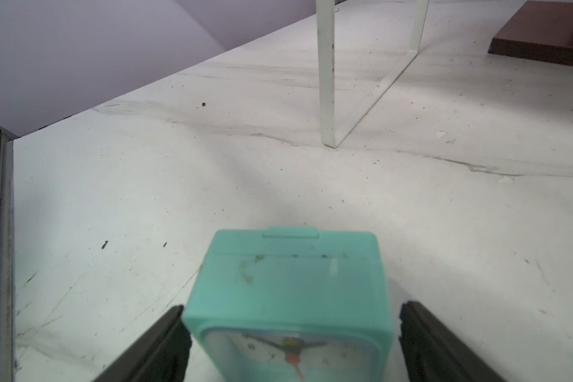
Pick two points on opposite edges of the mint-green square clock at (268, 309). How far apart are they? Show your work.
True size: about 5.8 cm
Opposite edges: (186, 303), (392, 320)
Size in the image = sqrt((392 - 186)^2 + (320 - 303)^2) = 207 px
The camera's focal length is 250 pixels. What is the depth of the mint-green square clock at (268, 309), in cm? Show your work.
Distance from the camera = focal length * true size / size in the image = 250 * 5.8 / 207 = 7.0 cm
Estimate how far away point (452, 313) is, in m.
0.12
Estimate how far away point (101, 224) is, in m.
0.18
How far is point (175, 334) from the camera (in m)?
0.09
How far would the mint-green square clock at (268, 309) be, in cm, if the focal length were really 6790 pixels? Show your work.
Distance from the camera = focal length * true size / size in the image = 6790 * 5.8 / 207 = 190.3 cm
